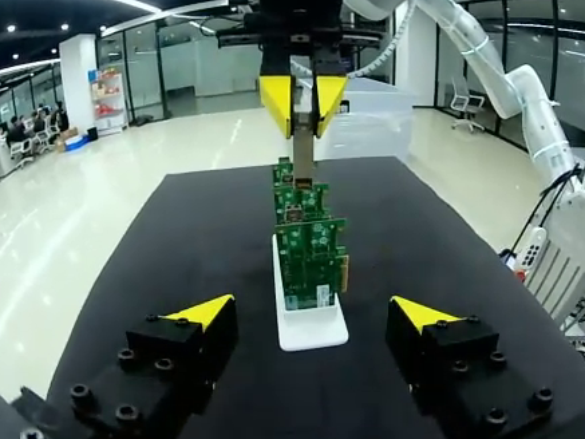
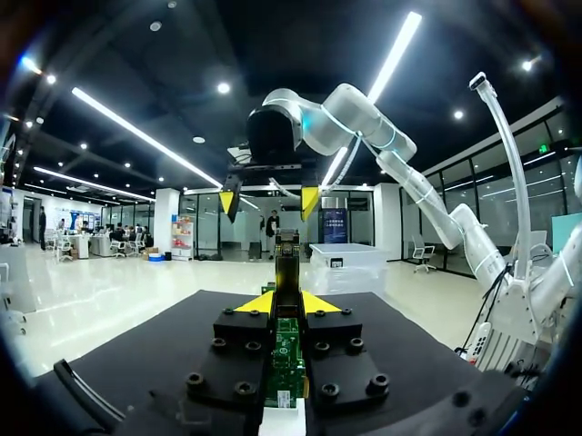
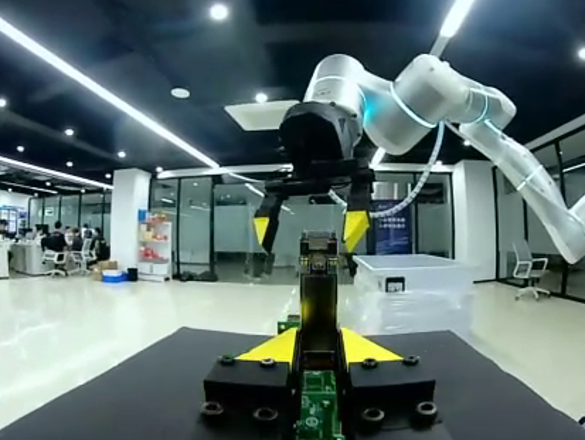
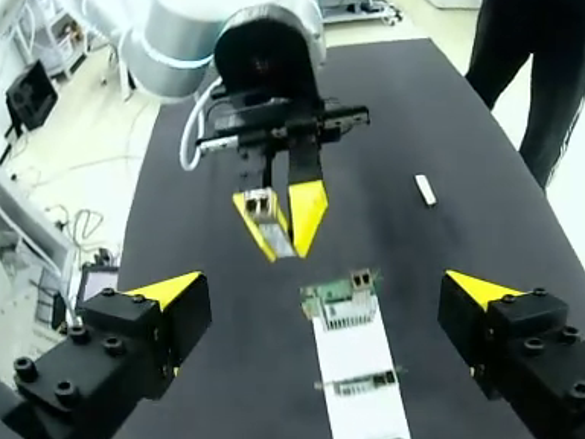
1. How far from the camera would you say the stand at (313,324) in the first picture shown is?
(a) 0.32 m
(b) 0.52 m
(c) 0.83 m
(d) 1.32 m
(a) 0.32 m
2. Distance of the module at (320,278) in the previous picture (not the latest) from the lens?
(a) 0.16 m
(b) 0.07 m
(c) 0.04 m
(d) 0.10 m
(d) 0.10 m
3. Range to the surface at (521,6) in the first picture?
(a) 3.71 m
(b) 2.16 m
(b) 2.16 m
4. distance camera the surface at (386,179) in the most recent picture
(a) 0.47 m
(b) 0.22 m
(a) 0.47 m
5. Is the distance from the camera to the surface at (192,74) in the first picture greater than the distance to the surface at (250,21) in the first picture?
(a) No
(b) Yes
(b) Yes
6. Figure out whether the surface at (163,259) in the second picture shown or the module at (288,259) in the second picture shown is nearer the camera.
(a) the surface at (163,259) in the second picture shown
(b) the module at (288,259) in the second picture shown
(b) the module at (288,259) in the second picture shown
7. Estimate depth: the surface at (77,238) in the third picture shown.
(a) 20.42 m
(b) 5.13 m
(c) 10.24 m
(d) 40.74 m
(b) 5.13 m
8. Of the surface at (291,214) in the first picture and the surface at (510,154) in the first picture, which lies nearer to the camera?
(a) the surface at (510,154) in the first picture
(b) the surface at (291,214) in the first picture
(b) the surface at (291,214) in the first picture
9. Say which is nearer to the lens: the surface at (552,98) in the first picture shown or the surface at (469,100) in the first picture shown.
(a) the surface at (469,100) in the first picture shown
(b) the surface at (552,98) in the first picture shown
(b) the surface at (552,98) in the first picture shown
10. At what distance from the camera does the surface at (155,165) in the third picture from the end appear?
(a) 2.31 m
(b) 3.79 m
(b) 3.79 m
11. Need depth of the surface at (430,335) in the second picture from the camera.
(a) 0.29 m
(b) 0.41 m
(a) 0.29 m
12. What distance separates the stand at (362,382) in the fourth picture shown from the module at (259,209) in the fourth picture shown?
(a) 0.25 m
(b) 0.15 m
(b) 0.15 m
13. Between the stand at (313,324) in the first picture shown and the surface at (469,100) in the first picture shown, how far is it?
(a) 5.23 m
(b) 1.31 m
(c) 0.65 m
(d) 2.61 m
(a) 5.23 m
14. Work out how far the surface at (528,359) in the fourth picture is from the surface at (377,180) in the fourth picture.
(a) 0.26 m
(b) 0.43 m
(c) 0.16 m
(b) 0.43 m
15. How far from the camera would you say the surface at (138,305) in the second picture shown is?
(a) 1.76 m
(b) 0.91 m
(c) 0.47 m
(a) 1.76 m
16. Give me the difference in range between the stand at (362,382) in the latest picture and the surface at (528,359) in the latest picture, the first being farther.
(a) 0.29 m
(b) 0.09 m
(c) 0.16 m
(c) 0.16 m
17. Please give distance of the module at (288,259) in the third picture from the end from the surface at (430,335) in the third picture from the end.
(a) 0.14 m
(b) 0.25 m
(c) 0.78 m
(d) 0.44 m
(d) 0.44 m
